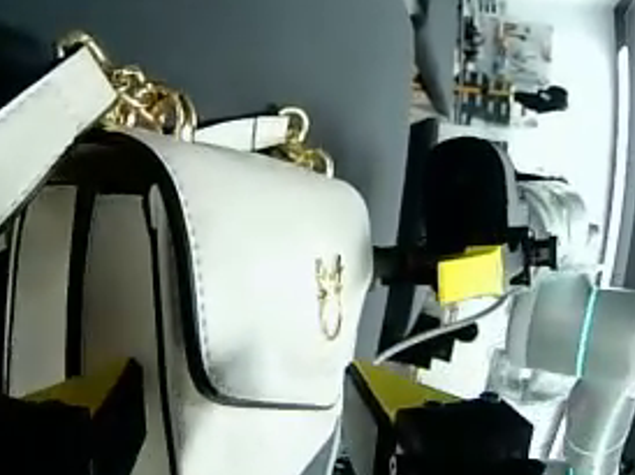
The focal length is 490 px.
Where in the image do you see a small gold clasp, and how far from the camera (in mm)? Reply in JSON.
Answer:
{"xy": [327, 281], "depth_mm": 192}

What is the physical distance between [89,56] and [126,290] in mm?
54

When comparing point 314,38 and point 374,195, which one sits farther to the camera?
point 374,195

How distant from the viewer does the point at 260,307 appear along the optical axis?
0.132 metres

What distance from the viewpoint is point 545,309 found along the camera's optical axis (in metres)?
0.473

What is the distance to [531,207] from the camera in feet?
1.273

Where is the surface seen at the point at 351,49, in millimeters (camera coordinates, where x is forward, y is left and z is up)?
(411, -33, 164)

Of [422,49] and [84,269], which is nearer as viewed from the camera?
[84,269]

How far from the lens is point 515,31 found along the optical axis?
515.5 cm

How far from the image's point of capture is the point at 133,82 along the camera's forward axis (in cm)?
11.1

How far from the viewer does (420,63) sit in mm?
1338

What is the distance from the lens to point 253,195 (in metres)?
0.134

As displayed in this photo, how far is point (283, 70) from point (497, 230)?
0.177 metres

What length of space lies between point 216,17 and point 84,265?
5.36 inches

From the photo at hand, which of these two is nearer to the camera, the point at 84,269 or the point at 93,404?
the point at 93,404

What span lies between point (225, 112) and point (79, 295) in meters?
0.132

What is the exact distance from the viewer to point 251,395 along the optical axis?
12.5 cm

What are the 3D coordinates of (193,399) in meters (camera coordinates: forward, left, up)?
(0.107, 0.027, -0.038)
